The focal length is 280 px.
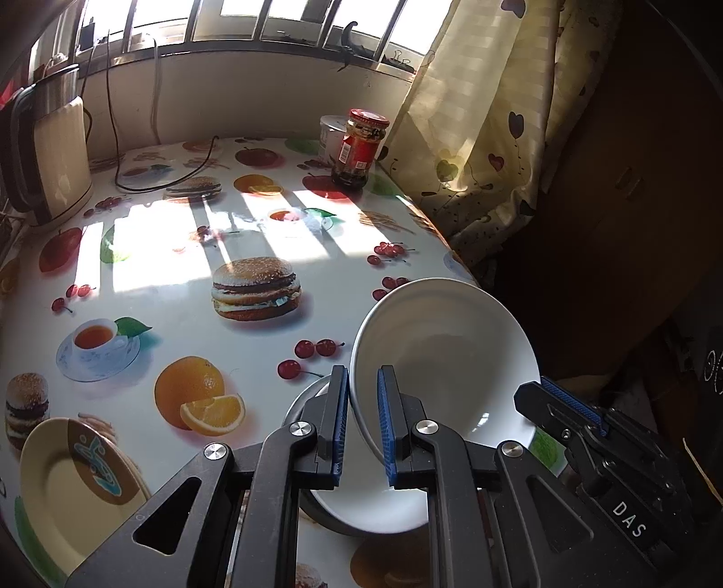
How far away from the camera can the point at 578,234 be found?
708mm

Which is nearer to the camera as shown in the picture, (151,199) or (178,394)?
(178,394)

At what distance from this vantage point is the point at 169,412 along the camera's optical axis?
174mm

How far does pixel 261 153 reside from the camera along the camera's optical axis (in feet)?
1.495

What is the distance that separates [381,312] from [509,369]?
0.089 meters

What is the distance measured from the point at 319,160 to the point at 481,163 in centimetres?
38.5

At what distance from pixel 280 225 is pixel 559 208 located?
3.035 feet

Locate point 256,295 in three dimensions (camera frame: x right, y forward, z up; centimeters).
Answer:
(-10.5, 26.9, 0.9)

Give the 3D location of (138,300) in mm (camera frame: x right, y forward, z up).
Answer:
(-223, 216, 4)

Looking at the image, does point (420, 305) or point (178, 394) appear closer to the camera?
point (420, 305)

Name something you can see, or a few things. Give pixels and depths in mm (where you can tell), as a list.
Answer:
- cream kettle [54, 158]
- black cable [143, 189]
- yellow patterned plate [77, 488]
- red-lidded jar [362, 149]: 394 mm
- white bowl [447, 352]: 162 mm
- curtain [474, 136]: 467 mm

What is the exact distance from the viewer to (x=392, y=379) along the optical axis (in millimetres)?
107

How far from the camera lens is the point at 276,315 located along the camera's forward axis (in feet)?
0.860

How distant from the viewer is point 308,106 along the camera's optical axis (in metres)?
0.497

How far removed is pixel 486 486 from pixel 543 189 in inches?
41.21

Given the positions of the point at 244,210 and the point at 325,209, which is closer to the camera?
the point at 244,210

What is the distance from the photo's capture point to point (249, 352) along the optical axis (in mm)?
231

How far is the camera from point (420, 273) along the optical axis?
368 mm
